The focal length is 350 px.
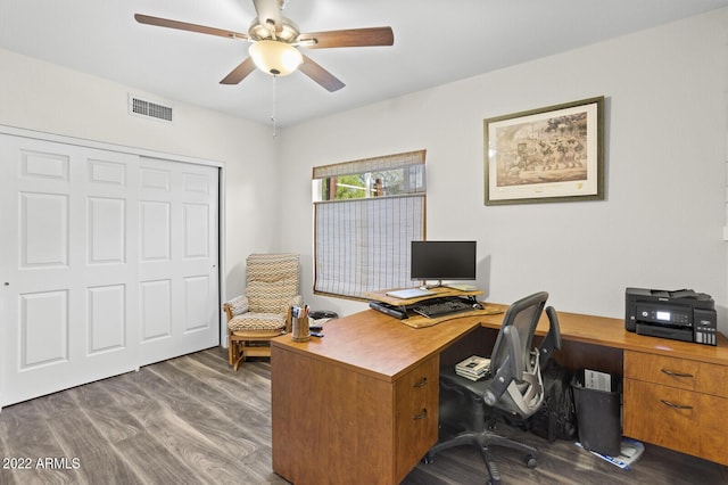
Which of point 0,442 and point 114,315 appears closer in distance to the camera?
point 0,442

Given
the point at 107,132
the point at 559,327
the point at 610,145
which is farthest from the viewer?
the point at 107,132

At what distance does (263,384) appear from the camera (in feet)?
10.0

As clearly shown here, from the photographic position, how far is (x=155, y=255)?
3496mm

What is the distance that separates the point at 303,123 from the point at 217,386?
2.97 metres

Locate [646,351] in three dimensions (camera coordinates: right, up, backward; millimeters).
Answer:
(1503, -577, -1877)

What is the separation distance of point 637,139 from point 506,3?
1.26 m

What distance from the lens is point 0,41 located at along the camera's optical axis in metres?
2.47

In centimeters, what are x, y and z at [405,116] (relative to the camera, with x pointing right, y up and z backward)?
(40, 121, -339)

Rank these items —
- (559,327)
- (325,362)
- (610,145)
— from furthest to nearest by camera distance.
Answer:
1. (610,145)
2. (559,327)
3. (325,362)

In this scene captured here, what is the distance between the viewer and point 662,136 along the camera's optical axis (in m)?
2.29

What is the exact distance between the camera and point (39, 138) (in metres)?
2.75

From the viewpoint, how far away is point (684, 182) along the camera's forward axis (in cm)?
223

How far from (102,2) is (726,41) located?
367 centimetres

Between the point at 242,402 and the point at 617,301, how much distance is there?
112 inches

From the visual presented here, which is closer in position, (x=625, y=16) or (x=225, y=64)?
(x=625, y=16)

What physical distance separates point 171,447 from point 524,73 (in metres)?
3.62

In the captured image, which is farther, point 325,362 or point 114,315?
point 114,315

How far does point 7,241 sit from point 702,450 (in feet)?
15.0

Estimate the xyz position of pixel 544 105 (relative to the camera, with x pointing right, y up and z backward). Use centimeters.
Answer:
(138, 105, -270)

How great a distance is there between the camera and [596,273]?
252 centimetres

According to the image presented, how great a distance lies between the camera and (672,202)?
227 cm

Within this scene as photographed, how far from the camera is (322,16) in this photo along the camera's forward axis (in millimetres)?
2141
